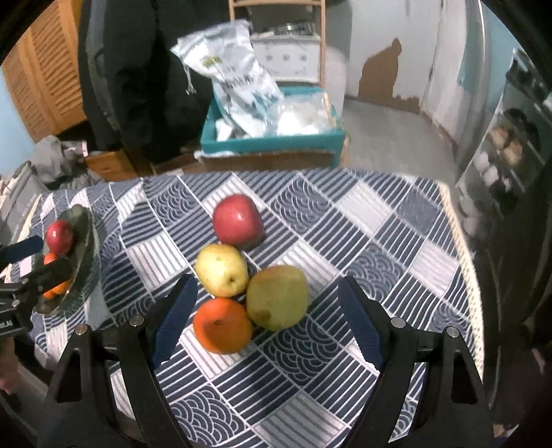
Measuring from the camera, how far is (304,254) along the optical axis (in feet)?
0.947

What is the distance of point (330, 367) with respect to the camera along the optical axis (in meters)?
0.198

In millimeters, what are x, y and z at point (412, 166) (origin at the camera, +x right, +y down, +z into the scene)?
(760, -294, 895)

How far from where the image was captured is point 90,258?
27.0 cm

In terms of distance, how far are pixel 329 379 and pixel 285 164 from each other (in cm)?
46.2

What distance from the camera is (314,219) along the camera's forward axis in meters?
0.309

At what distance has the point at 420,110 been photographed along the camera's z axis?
1213 mm

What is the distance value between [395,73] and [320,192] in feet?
4.980

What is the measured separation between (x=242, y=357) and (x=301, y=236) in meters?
0.182

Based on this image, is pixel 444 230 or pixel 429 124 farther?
pixel 429 124

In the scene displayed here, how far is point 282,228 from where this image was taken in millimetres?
309

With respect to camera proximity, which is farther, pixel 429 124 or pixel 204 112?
pixel 429 124

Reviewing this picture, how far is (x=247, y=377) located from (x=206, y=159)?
0.468 m

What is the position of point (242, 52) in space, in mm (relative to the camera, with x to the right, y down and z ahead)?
(-66, -462, 437)

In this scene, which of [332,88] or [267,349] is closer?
[267,349]

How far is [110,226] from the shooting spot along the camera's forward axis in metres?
0.315

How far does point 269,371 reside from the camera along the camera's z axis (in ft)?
0.661
